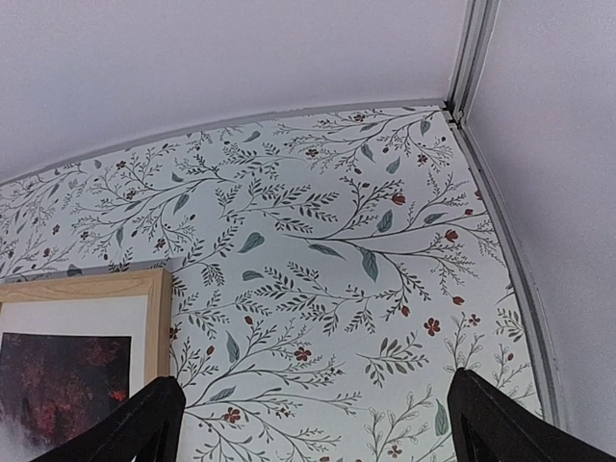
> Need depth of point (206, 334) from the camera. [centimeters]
Roughly 31.1 cm.
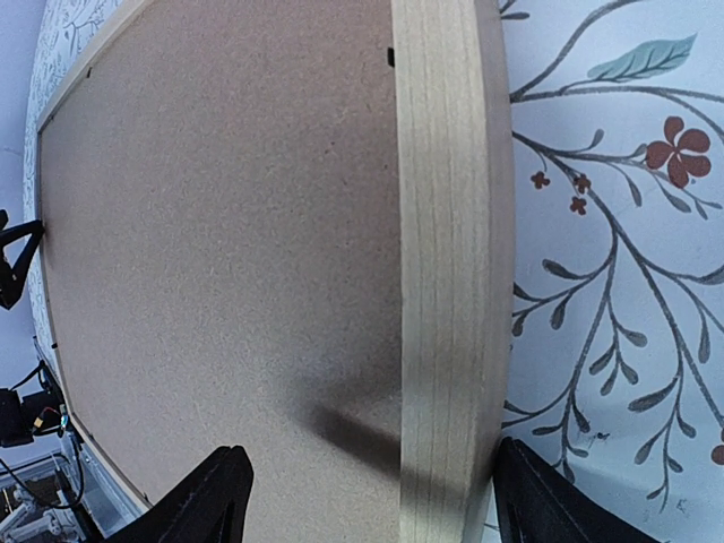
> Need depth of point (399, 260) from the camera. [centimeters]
Roughly 9.6 cm.
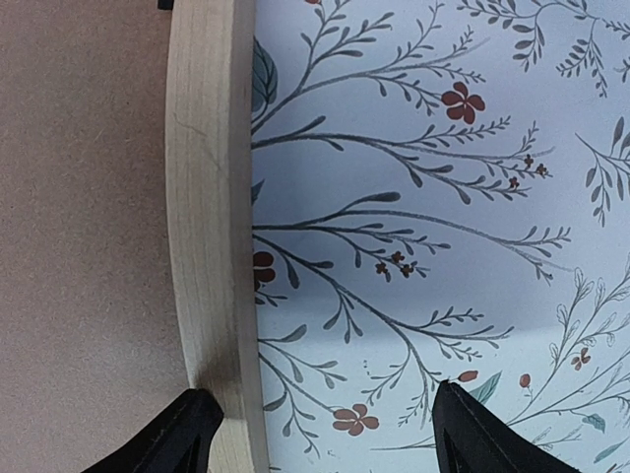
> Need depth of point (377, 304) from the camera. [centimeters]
Roughly 11.3 cm.
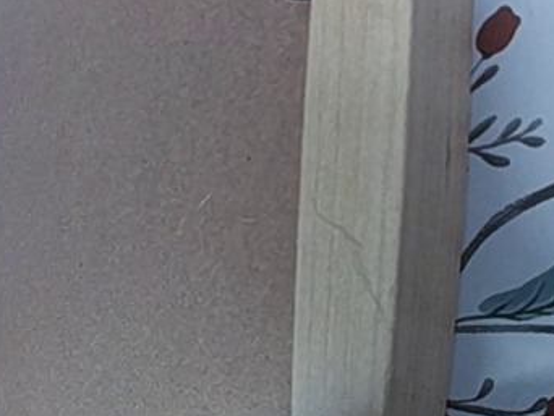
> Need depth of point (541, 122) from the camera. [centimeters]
Roughly 8.5 cm.
